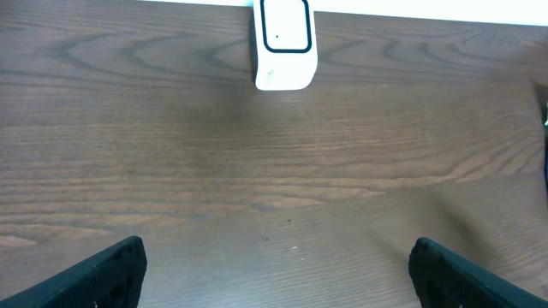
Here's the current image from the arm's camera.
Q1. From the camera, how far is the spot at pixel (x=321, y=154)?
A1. 42.1 centimeters, roughly.

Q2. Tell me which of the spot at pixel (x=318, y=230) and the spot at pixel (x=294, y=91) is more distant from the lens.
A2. Farther: the spot at pixel (x=294, y=91)

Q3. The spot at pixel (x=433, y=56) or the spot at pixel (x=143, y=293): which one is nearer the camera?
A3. The closer one is the spot at pixel (x=143, y=293).

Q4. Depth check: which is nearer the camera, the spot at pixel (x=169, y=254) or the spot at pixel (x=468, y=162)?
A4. Going with the spot at pixel (x=169, y=254).

